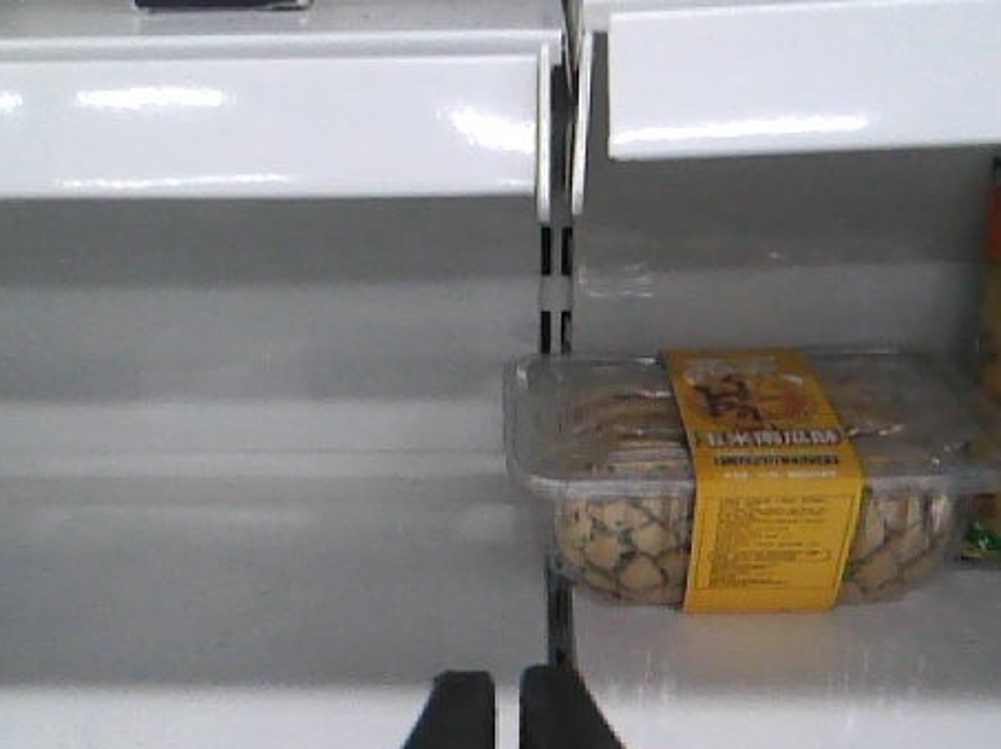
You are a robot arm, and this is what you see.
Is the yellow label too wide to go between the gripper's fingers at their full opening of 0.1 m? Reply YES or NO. NO
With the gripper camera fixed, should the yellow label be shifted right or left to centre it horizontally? left
